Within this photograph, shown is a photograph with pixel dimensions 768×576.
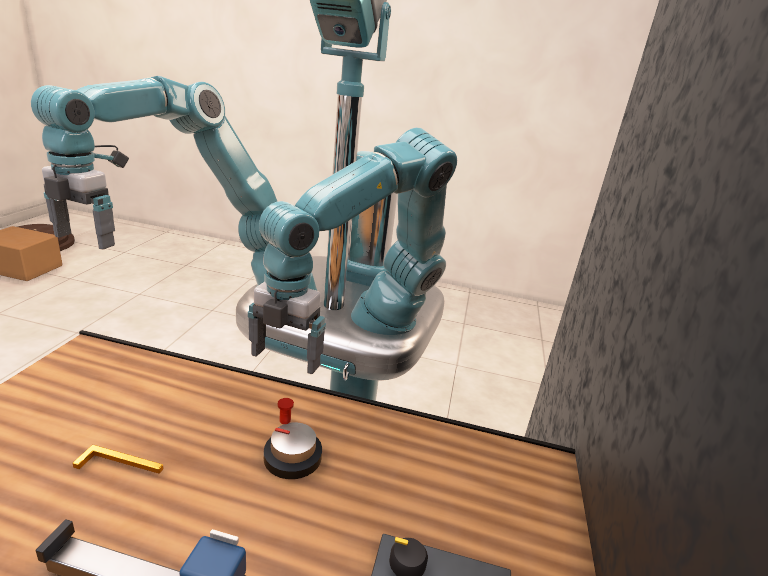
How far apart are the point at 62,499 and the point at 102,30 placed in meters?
3.883

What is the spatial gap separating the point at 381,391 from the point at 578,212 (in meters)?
1.879

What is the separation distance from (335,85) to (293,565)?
3190 mm

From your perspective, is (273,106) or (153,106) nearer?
(153,106)

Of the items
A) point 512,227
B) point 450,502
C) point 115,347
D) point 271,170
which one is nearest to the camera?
point 450,502

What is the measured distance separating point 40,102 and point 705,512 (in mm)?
1054

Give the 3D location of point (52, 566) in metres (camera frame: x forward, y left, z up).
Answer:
(0.625, 0.423, -0.355)

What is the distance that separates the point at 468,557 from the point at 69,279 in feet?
10.684

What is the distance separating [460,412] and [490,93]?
2020 mm

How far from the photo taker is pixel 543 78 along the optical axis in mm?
3033

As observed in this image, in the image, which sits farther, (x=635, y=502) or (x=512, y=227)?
(x=512, y=227)

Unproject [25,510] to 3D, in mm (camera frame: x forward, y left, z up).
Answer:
(708, 518, -321)

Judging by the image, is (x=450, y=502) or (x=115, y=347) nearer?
(x=450, y=502)

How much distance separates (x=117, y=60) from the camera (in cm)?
360.9

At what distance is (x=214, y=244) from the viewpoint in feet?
12.809

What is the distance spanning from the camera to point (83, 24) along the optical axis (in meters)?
3.558

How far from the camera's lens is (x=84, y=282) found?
122.72 inches

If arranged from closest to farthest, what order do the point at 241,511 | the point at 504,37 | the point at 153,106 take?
the point at 241,511 → the point at 153,106 → the point at 504,37

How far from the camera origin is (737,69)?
23.46 inches

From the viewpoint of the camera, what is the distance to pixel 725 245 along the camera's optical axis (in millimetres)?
540

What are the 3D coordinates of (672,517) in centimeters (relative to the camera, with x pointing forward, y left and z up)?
(53.5, -31.5, -25.1)

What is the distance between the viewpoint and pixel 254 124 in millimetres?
3570

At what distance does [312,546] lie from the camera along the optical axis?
70.8 centimetres
